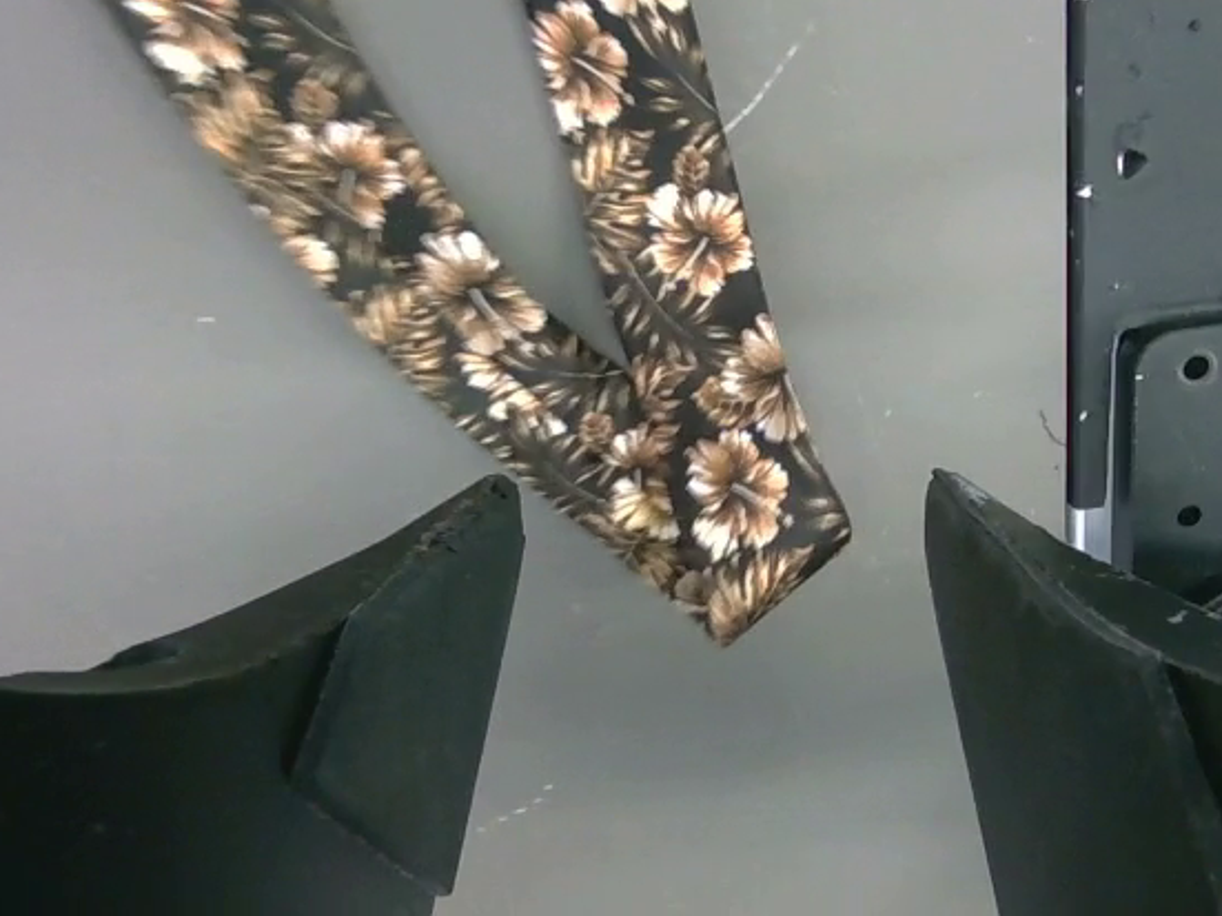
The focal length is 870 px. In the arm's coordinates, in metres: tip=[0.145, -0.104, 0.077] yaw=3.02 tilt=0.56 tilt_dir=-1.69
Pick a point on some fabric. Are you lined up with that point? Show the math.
Fabric: at (675, 451)
Where the gripper would land: (723, 410)
Gap right in the image ≈ -0.011 m
Gap up in the image ≈ -0.009 m
Image right, in the arm's axes = (cos(yaw), sin(yaw)) = (cos(3.02), sin(3.02)) = (-0.993, 0.121)
Image up, in the arm's axes = (-sin(yaw), cos(yaw)) = (-0.121, -0.993)
Move = gap right * image right + gap up * image up = -0.011 * (-0.993, 0.121) + (-0.009) * (-0.121, -0.993) = (0.012, 0.008) m
New position = tip + move = (0.145, -0.104) + (0.012, 0.008) = (0.157, -0.096) m
Length of the move = sqrt(0.012^2 + 0.008^2) = 0.014 m
Lined up (within 0.02 m)? 0.014 < 0.02, so yes
